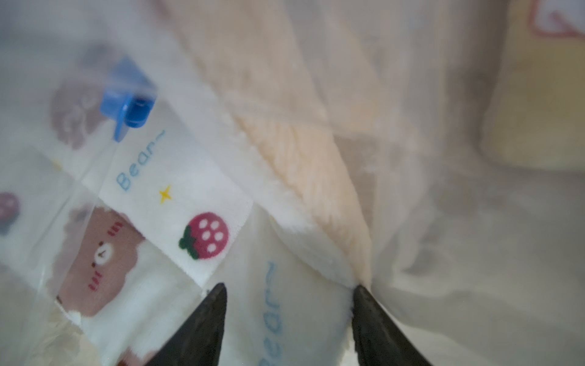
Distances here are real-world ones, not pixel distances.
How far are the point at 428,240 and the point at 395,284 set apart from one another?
0.03m

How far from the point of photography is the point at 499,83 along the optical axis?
0.369 feet

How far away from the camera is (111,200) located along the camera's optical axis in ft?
0.51

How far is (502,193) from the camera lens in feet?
0.42

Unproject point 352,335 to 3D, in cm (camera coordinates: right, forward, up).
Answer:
(2.8, 8.9, -6.2)

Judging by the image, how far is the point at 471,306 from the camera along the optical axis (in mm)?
124

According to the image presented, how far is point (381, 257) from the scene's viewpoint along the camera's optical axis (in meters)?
0.14

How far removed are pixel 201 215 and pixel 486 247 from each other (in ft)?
0.60

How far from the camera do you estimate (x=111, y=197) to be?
0.15 metres

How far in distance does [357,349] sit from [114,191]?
18.4cm

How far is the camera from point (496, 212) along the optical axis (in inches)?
5.02

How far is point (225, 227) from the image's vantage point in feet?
0.47

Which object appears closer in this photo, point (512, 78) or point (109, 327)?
point (512, 78)

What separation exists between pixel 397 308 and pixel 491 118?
0.12 meters

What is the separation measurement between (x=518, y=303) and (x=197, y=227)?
0.666 ft

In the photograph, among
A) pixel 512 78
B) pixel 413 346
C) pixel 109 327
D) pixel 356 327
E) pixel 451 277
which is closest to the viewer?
pixel 413 346

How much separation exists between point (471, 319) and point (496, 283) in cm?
2.5

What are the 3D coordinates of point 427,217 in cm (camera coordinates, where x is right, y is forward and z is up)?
(9.0, 13.4, -2.2)

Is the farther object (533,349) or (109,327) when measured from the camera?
(109,327)

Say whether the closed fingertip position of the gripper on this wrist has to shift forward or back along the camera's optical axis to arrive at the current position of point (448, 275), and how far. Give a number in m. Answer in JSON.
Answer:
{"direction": "forward", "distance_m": 0.033}

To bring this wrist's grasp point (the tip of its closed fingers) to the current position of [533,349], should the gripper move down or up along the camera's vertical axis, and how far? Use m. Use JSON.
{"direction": "down", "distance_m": 0.039}

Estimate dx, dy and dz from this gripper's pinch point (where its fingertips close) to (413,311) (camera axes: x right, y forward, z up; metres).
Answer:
(0.078, 0.035, -0.026)

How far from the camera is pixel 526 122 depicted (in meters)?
0.10

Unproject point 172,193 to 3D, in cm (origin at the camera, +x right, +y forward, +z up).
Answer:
(-8.2, 14.5, -0.8)

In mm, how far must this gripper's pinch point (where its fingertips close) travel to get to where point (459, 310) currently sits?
110

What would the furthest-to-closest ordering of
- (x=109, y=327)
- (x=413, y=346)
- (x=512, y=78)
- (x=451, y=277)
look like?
1. (x=109, y=327)
2. (x=451, y=277)
3. (x=512, y=78)
4. (x=413, y=346)
